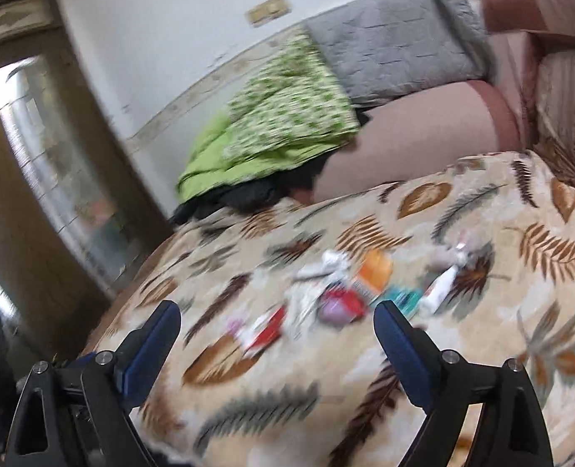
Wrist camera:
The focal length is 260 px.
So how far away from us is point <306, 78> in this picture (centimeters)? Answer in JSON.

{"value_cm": 75.0}

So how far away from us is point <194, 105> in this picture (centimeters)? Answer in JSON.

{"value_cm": 103.9}

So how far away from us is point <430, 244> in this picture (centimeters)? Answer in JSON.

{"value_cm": 41.2}

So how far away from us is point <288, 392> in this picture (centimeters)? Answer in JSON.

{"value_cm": 29.3}

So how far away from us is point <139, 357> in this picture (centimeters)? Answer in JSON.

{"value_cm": 7.0}

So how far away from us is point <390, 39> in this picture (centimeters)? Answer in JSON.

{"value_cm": 57.1}

